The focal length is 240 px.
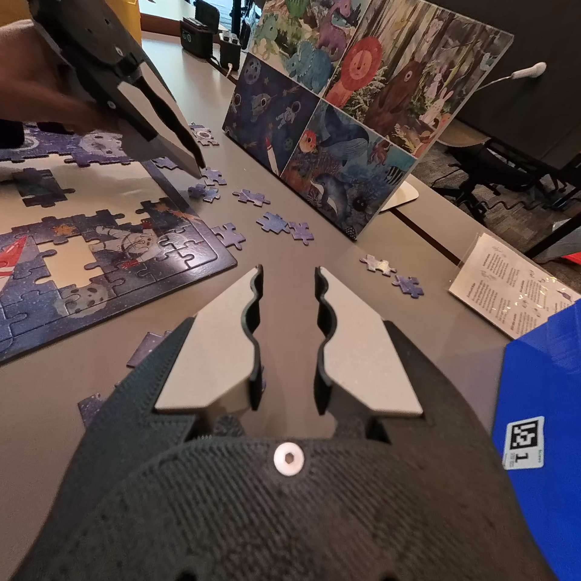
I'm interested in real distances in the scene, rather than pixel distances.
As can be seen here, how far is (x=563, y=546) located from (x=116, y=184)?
1.445 feet

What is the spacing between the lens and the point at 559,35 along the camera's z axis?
216 millimetres

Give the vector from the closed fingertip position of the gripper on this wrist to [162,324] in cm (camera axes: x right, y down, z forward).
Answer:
(-10.3, 4.2, 4.4)

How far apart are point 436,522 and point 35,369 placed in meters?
0.224

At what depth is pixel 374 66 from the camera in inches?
10.82

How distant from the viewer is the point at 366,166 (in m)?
0.298

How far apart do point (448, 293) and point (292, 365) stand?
236mm

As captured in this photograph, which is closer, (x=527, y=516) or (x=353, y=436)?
(x=353, y=436)

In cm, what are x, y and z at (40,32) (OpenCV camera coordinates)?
(-17.8, -18.4, 17.3)

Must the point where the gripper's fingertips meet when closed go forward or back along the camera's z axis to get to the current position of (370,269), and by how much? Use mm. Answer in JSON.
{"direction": "forward", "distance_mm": 147}

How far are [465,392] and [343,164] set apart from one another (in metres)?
0.289

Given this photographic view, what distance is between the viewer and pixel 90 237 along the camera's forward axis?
22.6 centimetres

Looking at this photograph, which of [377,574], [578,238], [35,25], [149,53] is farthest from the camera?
[578,238]

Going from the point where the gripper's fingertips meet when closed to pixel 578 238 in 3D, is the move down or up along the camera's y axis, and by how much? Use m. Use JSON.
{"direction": "up", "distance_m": 0.297}

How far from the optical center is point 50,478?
0.431 feet

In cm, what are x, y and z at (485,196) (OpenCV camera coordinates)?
(194.9, -93.9, 243.5)

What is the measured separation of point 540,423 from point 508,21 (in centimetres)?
35.5

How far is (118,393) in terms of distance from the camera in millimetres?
66

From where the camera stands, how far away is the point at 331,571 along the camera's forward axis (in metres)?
0.037

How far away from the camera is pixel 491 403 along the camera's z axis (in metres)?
0.231

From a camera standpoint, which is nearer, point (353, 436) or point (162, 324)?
point (353, 436)

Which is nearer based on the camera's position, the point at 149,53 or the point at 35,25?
the point at 35,25

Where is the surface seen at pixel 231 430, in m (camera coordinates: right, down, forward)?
(-0.014, 0.033, 0.058)

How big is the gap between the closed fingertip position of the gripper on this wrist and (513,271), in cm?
42.2

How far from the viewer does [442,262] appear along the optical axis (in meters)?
0.350

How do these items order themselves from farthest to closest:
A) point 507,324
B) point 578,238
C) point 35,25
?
point 578,238 > point 507,324 > point 35,25

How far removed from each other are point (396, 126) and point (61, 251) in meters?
0.356
